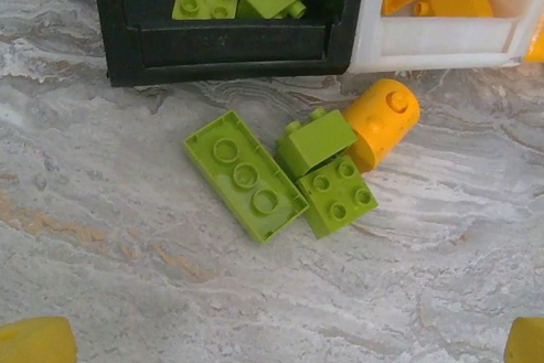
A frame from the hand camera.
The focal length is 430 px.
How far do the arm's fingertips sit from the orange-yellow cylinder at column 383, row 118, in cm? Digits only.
15.8

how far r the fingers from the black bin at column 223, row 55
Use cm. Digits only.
15.1

